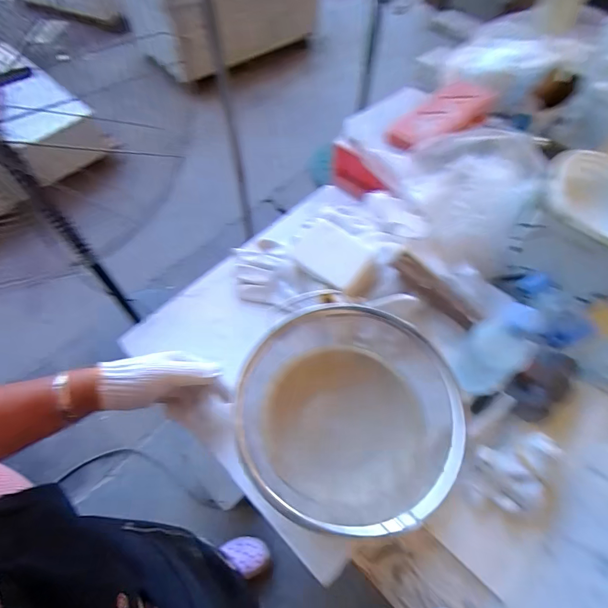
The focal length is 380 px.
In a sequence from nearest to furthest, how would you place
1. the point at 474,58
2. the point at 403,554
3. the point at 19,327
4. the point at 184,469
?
1. the point at 403,554
2. the point at 474,58
3. the point at 184,469
4. the point at 19,327

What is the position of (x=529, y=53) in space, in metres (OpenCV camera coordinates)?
(0.448, -0.498, 0.764)

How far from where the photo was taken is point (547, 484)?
447mm

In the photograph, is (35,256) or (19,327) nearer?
(35,256)

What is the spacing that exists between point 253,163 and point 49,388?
1.759 meters

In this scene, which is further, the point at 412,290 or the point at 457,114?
the point at 457,114

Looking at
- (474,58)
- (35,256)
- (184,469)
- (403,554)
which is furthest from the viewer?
(184,469)

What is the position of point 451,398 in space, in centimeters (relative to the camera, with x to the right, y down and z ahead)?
(15.7, 10.1, 40.9)

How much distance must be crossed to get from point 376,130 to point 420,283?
29.4cm

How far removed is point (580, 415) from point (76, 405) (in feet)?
2.120

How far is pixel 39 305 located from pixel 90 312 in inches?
7.48

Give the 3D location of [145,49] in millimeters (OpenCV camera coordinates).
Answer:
(-927, -1493, 2251)

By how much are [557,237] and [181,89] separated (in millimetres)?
2366

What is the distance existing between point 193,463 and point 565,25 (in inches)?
64.21

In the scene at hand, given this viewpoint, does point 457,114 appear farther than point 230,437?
Yes

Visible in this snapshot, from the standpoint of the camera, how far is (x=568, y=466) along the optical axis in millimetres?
514

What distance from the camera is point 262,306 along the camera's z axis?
23.41 inches

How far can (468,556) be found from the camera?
0.457 metres

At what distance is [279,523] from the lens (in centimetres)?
44.9

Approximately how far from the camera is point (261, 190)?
6.372ft

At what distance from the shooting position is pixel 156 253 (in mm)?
1755

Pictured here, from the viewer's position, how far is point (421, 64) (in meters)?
0.997

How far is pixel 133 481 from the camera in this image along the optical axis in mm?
1297
